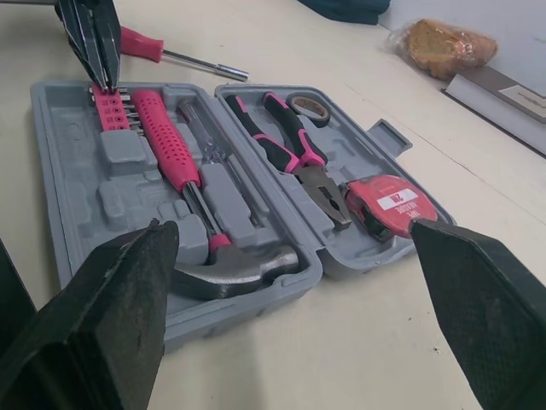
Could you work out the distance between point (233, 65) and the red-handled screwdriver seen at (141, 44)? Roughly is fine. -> Around 98 mm
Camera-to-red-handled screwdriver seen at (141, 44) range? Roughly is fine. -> Around 315 mm
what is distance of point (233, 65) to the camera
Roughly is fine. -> Around 370 mm
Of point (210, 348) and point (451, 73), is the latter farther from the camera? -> Yes
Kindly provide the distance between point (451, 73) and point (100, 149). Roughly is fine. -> Around 572 mm
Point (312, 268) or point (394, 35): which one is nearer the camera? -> Point (312, 268)
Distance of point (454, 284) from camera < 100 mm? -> Yes
